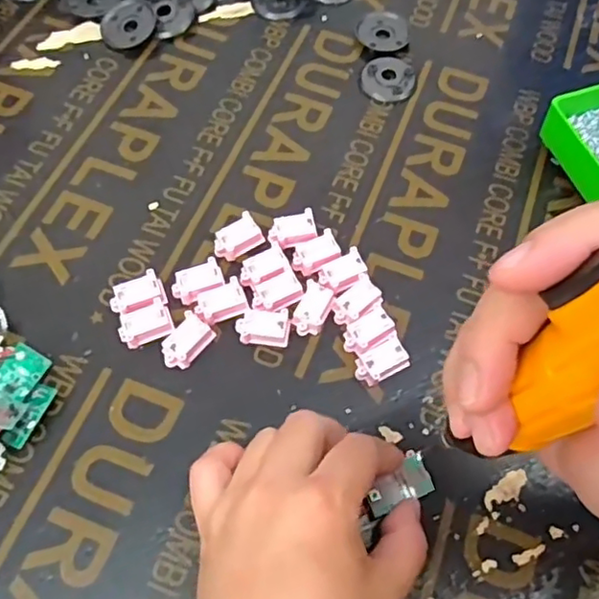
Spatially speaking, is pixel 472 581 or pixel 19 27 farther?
pixel 19 27

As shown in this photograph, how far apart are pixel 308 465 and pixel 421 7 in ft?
1.248

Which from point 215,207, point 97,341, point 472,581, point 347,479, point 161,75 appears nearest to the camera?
point 347,479

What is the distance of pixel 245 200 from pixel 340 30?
170mm

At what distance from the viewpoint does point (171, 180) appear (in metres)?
0.401

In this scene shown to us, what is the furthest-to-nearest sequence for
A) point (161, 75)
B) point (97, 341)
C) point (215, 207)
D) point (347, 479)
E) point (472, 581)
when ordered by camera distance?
point (161, 75)
point (215, 207)
point (97, 341)
point (472, 581)
point (347, 479)

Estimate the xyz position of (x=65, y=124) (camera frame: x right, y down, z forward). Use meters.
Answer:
(-0.159, -0.120, 0.422)

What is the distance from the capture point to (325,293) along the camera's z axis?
351 millimetres

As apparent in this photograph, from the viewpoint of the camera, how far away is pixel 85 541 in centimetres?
31.1

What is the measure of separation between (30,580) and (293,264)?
205 millimetres

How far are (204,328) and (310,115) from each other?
175 millimetres

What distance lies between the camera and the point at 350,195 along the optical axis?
395 mm

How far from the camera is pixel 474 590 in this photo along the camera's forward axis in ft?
0.974

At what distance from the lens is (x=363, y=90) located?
0.433 meters

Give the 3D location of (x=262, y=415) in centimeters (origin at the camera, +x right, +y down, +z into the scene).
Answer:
(-2.0, 6.3, 33.7)

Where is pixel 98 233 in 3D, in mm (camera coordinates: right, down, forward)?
(-124, -41, 385)

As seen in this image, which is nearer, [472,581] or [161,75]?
[472,581]

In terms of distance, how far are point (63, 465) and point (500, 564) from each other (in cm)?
22.6

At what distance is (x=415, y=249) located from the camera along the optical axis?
0.376 metres

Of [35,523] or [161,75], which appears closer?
[35,523]

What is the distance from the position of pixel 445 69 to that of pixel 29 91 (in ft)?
0.982

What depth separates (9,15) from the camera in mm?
469

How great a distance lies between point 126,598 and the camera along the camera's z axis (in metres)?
0.299
